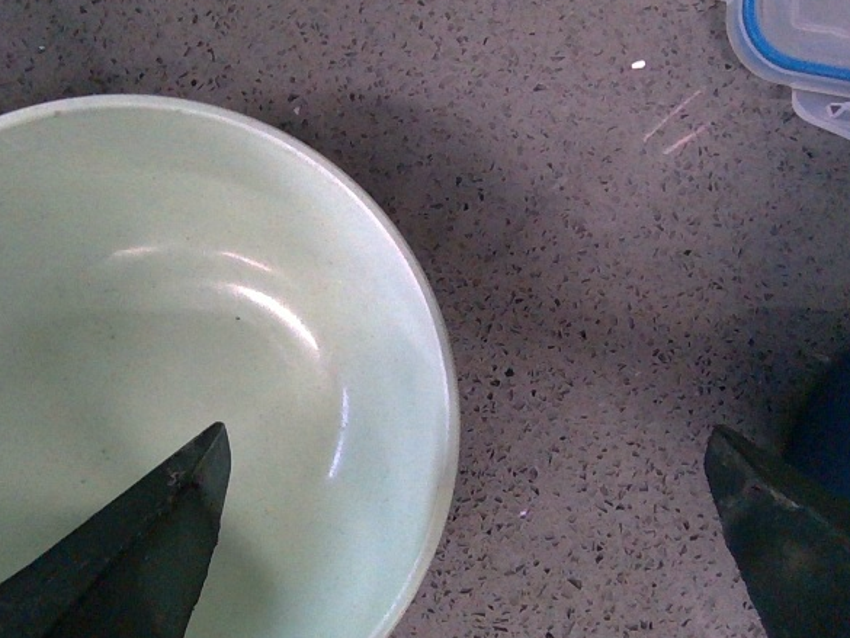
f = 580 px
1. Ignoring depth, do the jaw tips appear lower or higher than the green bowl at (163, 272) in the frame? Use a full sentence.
In the frame, the jaw tips appear lower than the green bowl at (163, 272).
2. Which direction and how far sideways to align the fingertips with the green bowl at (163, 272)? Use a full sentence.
I need to move sideways to line up with the green bowl at (163, 272), and the move is 7.7 centimeters to the left.
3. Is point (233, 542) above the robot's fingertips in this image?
No.
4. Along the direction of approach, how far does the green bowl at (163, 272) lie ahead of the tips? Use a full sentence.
Measured along the approach axis, the fingertips are short of the green bowl at (163, 272) by 6.9 centimeters.
